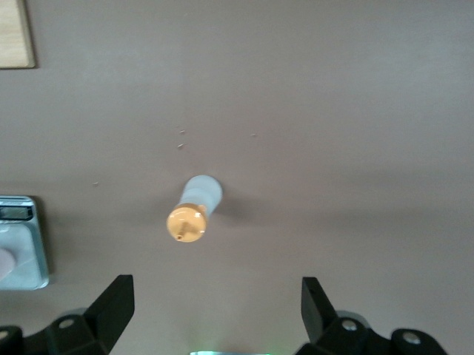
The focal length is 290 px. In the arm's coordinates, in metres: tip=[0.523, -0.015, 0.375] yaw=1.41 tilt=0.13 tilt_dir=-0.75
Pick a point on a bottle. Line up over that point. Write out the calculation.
Bottle: pixel (187, 223)
Where the gripper would land: (245, 165)
Offset right in the image ≈ -0.075 m
Offset up in the image ≈ -0.054 m
Image right, in the arm's axes = (cos(yaw), sin(yaw)) = (cos(1.41), sin(1.41)) = (0.160, 0.987)
Image up, in the arm's axes = (-sin(yaw), cos(yaw)) = (-0.987, 0.160)
Move = offset right × image right + offset up × image up = -0.075 × (0.160, 0.987) + (-0.054) × (-0.987, 0.160) = (0.041, -0.083) m
New position = tip + move = (0.523, -0.015) + (0.041, -0.083) = (0.564, -0.098) m
Length of the move = √(0.041² + (-0.083)²) = 0.093 m
Lined up to begin with (within 0.02 m)? 0.093 ≥ 0.02, so no
